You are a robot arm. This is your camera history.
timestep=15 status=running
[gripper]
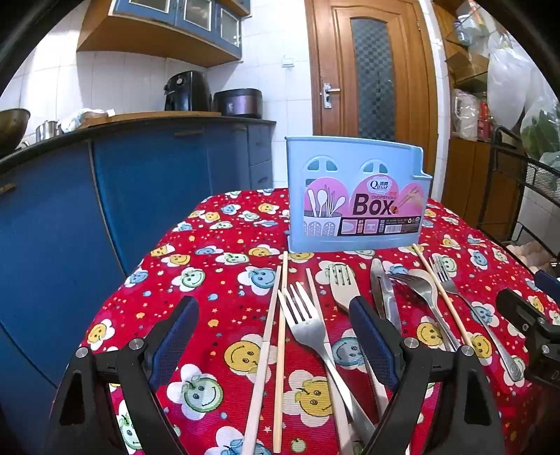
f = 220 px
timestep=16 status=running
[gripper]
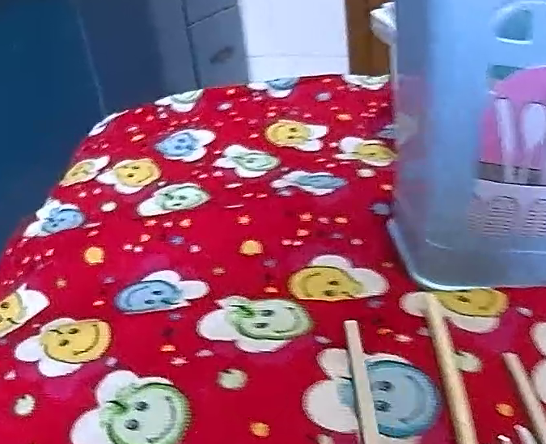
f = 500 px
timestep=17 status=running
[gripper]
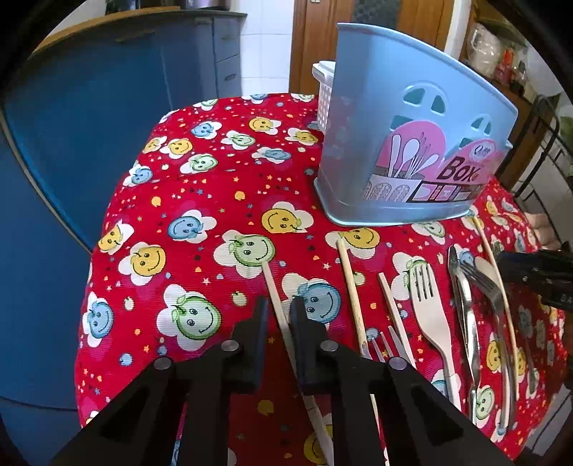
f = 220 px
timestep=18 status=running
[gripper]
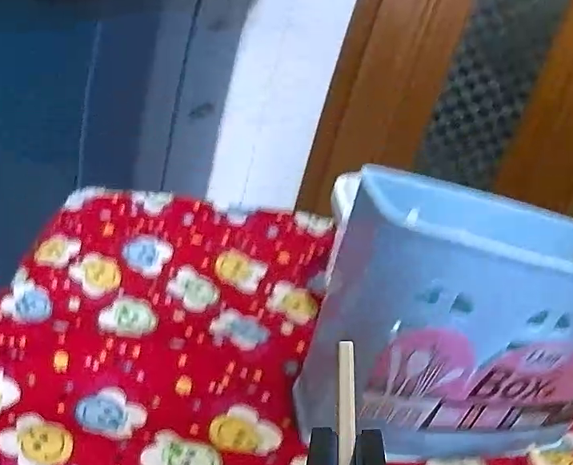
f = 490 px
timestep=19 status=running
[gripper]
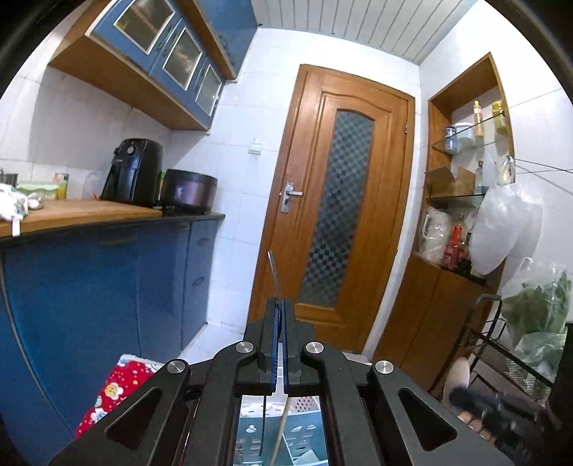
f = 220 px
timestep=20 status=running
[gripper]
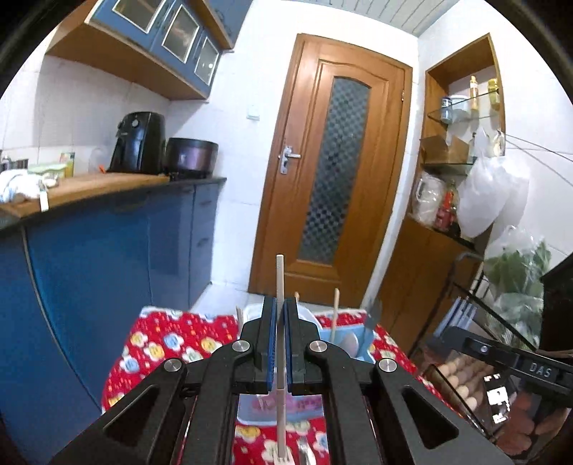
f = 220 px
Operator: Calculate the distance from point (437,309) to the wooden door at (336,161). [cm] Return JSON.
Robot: {"result_cm": 108.6}
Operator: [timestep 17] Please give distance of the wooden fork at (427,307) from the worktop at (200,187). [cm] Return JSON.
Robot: {"result_cm": 20.1}
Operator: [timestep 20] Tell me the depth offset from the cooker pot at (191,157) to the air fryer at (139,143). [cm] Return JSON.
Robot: {"result_cm": -34.3}
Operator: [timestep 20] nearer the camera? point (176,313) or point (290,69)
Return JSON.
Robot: {"result": "point (176,313)"}
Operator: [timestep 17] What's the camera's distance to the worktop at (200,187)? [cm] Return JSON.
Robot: {"result_cm": 18.1}
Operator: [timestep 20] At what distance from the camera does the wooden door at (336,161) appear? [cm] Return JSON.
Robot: {"result_cm": 129.7}
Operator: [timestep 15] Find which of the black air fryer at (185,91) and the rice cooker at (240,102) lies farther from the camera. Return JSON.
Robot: {"result": "rice cooker"}
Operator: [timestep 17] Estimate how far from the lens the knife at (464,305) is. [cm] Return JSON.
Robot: {"result_cm": 11.7}
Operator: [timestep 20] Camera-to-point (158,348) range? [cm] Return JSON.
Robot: {"result_cm": 32.6}
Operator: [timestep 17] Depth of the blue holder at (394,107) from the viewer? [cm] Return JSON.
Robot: {"result_cm": 8.7}
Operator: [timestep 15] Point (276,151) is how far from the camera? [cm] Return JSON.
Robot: {"result_cm": 143.9}
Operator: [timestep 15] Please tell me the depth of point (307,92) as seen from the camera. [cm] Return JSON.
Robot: {"result_cm": 118.0}
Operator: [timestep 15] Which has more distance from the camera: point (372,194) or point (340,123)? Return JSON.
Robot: {"result": "point (340,123)"}
